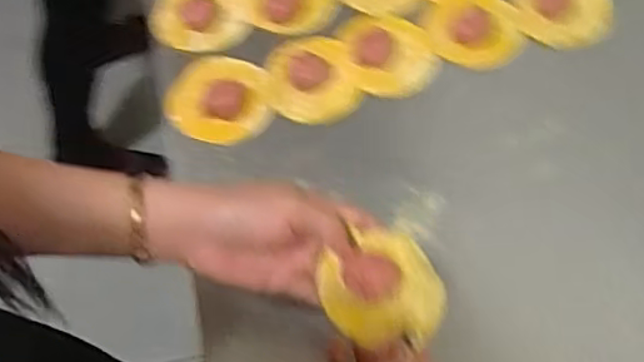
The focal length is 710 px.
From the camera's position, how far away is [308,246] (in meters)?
0.452

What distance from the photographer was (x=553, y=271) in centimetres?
56.0

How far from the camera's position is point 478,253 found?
21.80 inches

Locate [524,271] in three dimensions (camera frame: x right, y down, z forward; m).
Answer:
(0.157, 0.070, 0.554)

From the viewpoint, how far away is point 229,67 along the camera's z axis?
62.0cm

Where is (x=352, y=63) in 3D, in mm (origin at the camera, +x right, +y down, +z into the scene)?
(26, -103, 622)

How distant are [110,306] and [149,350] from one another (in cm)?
10.3

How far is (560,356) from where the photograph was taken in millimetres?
536

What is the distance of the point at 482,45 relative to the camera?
2.057 feet

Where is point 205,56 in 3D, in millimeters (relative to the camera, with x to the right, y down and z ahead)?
(-104, -110, 630)

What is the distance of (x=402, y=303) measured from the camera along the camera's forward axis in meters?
0.429

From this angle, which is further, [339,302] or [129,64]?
[129,64]

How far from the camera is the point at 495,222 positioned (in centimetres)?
56.4

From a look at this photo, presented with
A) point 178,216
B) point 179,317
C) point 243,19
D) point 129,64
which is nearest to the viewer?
point 178,216

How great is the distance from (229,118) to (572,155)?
29.5cm

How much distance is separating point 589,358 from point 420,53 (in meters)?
0.284

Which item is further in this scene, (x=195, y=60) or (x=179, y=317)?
(x=179, y=317)

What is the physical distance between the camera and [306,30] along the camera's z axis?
0.636 metres

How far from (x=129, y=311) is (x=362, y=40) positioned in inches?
31.65

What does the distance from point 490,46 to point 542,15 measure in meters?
0.056

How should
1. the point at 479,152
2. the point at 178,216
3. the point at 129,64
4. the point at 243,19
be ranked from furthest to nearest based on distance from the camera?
1. the point at 129,64
2. the point at 243,19
3. the point at 479,152
4. the point at 178,216

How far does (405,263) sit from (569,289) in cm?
18.5

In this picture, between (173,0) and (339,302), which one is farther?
(173,0)
